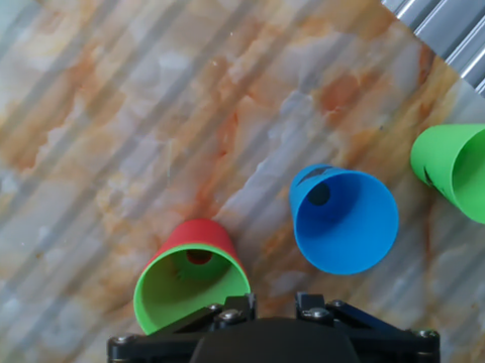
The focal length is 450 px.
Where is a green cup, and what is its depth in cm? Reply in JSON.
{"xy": [480, 161], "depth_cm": 39.6}
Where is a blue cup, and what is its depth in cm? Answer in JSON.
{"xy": [344, 205], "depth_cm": 40.2}
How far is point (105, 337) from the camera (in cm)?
40.3
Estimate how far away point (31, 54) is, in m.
0.352
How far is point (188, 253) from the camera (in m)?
0.396
